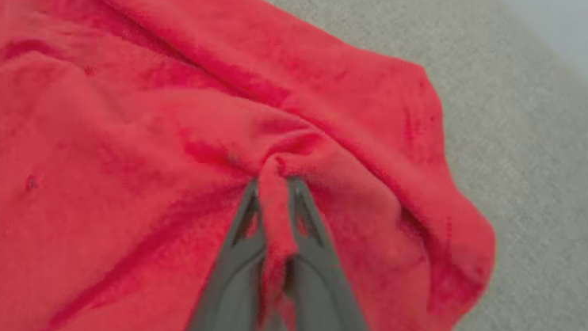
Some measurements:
the point at (587, 5) camera distance: 0.410 m
depth to the point at (408, 122): 0.212 m
lens-to-point at (253, 153) distance: 0.157 m
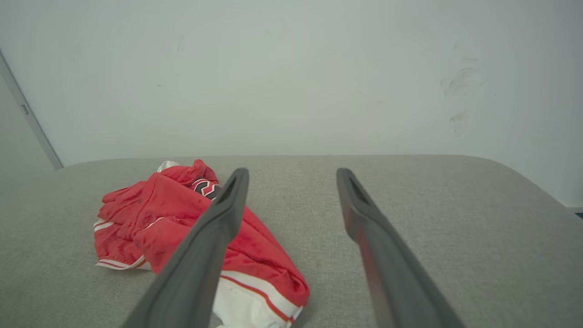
the point at (275, 92) camera distance: 0.642 m
depth to the point at (161, 44): 0.632 m
lens-to-point at (515, 311) distance: 0.180 m
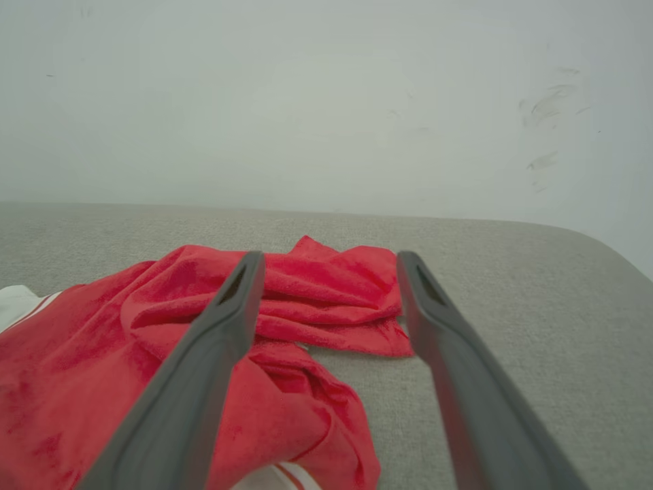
the point at (345, 323) camera distance: 0.241 m
depth to the point at (291, 41): 0.508 m
lens-to-point at (360, 348) distance: 0.228 m
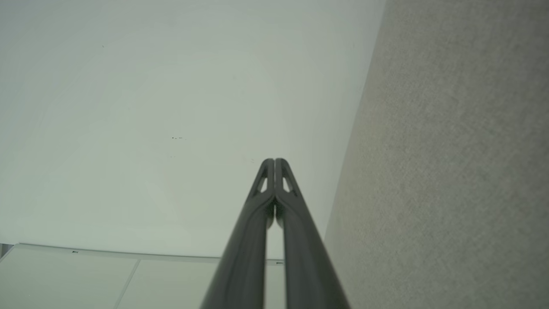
the point at (246, 42) camera distance: 0.481 m
depth to the point at (44, 65): 0.486 m
lens-to-point at (126, 27) distance: 0.464 m
